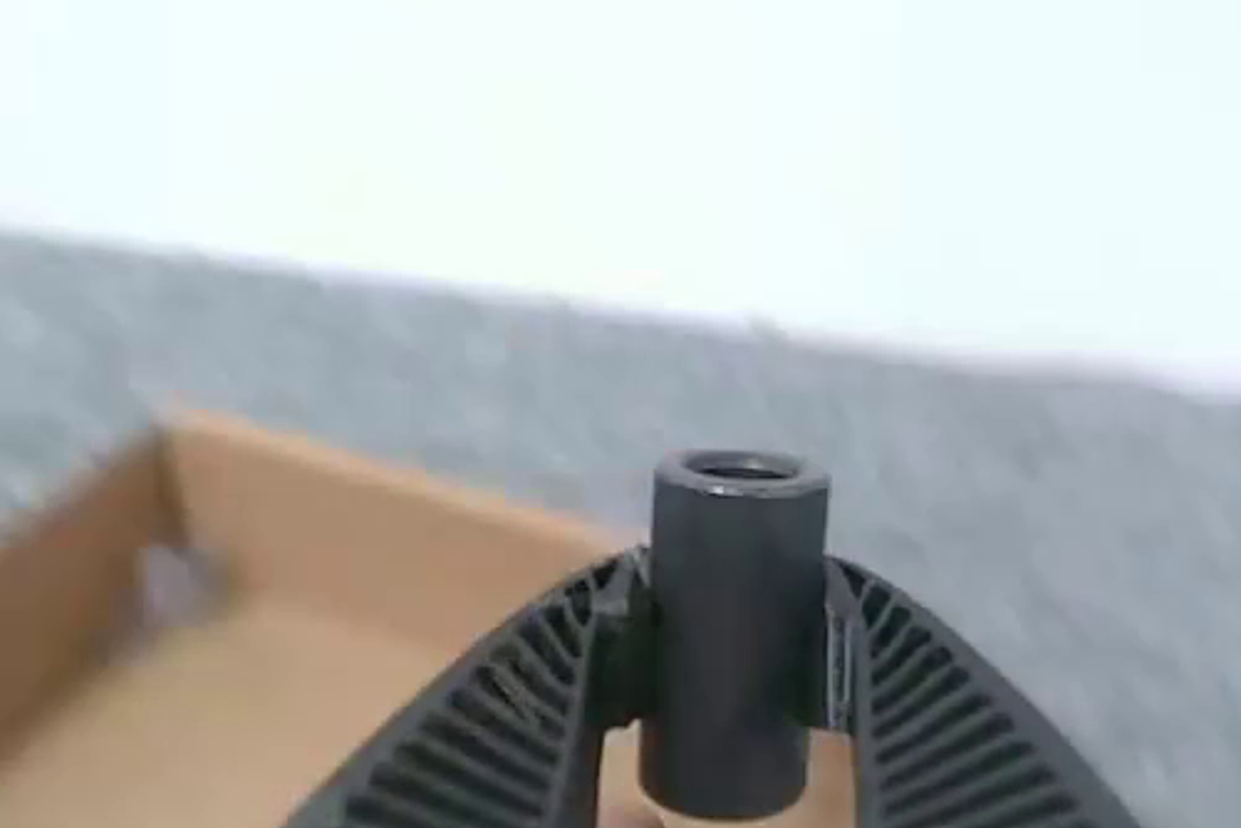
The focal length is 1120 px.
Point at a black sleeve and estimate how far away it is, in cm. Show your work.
Location: (736, 650)
Opposite edges: (655, 633), (825, 638)
Size in pixels = √((825 − 655)² + (638 − 633)²) = 170 px
Real size ≈ 1.8 cm
Distance from the camera = focal length × real size ÷ size in pixels = 1120 × 1.8 ÷ 170 = 11.9 cm
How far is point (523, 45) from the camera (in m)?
0.360
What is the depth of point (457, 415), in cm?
36.4
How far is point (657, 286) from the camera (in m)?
0.404
